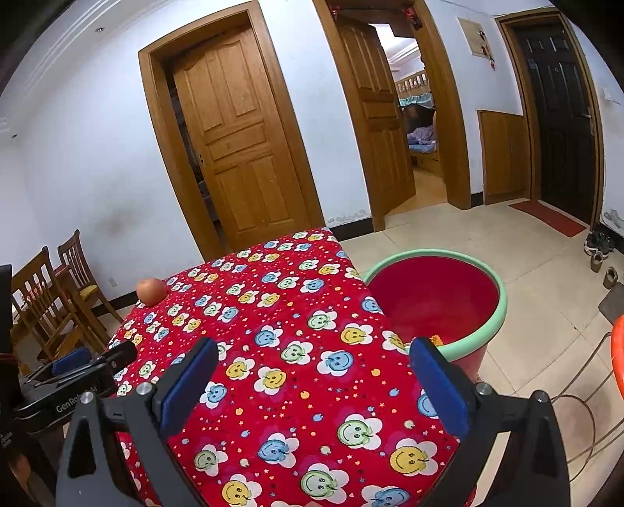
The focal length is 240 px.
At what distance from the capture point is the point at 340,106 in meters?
1.307

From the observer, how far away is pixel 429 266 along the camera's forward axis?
418mm

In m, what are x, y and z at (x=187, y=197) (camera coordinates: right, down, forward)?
(-0.909, -0.535, 1.513)

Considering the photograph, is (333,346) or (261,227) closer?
(333,346)

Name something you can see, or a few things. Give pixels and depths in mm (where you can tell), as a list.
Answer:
- wire stand [592,419]
- small orange scrap [438,340]
- apple [151,291]: 467 mm

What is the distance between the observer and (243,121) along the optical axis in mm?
1520

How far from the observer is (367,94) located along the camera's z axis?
5.062 ft

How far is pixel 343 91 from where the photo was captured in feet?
4.104

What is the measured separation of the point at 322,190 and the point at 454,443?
1626mm

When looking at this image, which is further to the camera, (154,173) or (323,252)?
(154,173)

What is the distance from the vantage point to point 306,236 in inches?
22.51

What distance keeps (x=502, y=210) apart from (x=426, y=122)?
7.547 ft

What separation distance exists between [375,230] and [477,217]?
35.63 inches

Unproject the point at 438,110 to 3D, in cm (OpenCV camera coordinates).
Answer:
(106.9, -136.2, 147.6)

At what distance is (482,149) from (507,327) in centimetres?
163.0

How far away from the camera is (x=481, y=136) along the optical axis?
1.421 metres

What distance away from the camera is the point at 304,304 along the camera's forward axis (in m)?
0.344

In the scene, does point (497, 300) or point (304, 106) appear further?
point (304, 106)
